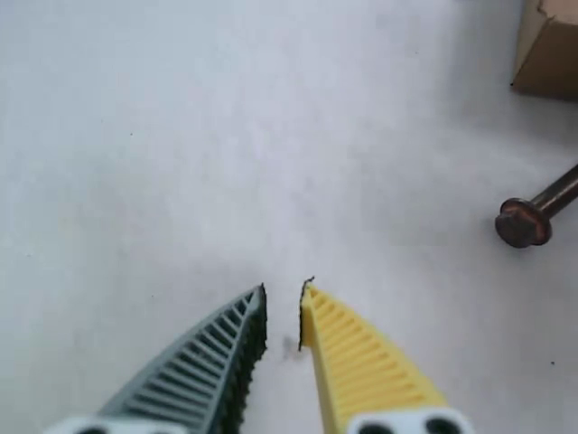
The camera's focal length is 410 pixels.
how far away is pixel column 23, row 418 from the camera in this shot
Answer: Pixel column 23, row 418 sits about 15.7 cm away.
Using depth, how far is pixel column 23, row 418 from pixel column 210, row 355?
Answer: It's about 11.3 cm.
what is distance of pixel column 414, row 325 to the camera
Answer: That's 15.4 cm.
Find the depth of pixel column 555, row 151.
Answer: It's 17.5 cm away.
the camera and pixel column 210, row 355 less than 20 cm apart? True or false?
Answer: True.
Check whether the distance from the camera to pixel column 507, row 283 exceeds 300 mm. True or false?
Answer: False.
